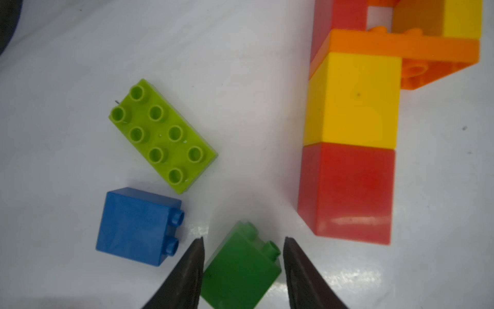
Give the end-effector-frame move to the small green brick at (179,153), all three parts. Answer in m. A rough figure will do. left 0.04, up 0.04, forward 0.03
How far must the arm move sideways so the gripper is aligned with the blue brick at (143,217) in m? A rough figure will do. left 0.06
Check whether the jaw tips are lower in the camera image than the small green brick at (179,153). yes
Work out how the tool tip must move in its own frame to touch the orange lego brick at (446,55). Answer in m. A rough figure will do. right 0.09, up 0.09, forward 0.02
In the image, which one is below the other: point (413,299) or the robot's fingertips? point (413,299)
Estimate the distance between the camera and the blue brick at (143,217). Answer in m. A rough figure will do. 0.10
